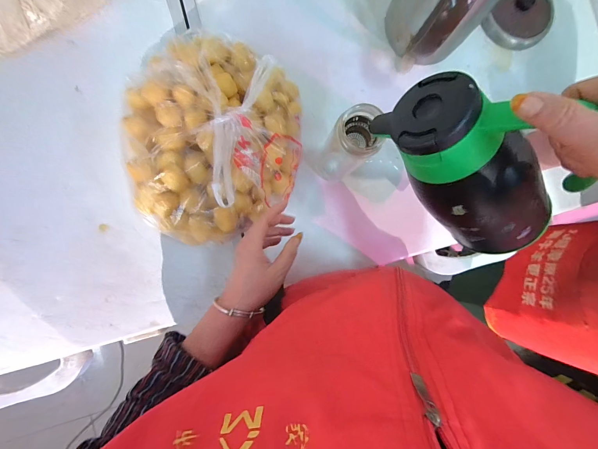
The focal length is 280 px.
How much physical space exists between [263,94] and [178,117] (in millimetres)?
133

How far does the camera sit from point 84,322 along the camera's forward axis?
18.03 inches

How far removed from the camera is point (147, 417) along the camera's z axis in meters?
0.177

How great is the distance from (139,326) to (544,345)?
2.844 feet

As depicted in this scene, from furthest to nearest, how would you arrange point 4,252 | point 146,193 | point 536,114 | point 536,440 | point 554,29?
point 554,29 > point 4,252 > point 146,193 > point 536,114 > point 536,440

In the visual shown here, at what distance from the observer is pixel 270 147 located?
0.427 m

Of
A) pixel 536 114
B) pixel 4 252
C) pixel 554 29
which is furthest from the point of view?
pixel 554 29

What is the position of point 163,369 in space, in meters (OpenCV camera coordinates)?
(-0.155, 0.165, 0.319)

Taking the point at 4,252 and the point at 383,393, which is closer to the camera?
the point at 383,393

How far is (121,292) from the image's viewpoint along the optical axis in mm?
473

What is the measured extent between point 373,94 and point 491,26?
297 millimetres

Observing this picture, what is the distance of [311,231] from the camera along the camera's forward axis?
1.663 feet

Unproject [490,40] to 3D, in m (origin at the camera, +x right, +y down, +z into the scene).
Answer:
(0.386, -0.369, 0.564)

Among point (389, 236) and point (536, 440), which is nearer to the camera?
point (536, 440)

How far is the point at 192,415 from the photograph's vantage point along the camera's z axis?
0.558ft

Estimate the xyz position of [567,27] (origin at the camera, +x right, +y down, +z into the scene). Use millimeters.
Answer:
(555, -407, 580)

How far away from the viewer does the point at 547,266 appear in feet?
2.265

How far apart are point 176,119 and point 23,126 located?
0.286 m

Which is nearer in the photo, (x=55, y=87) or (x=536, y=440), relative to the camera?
(x=536, y=440)

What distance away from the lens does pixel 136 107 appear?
1.406 ft

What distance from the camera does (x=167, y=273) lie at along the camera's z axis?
47.7 centimetres

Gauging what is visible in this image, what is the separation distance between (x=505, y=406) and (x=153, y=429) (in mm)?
198

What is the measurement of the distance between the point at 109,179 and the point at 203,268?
8.77 inches
